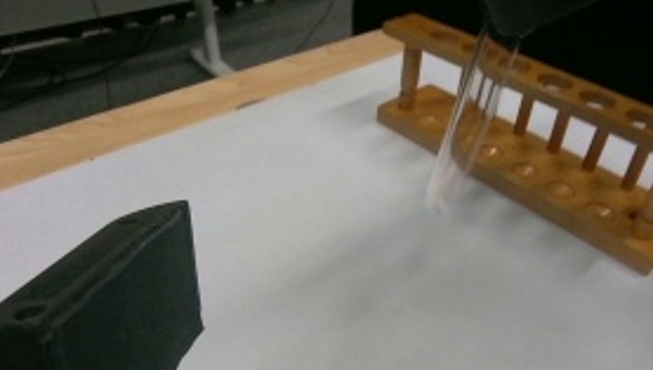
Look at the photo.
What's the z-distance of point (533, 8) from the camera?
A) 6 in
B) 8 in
A)
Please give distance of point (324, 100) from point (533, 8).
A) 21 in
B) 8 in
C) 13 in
C)
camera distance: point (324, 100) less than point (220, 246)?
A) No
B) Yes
A)
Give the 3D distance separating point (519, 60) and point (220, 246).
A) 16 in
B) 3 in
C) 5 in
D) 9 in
D)
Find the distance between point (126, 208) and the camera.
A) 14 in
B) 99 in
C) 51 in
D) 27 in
A)
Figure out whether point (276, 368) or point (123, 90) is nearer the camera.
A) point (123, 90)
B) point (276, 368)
B)
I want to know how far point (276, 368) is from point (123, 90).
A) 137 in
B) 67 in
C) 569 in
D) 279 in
B)
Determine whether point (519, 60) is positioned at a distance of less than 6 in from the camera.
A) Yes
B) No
B)
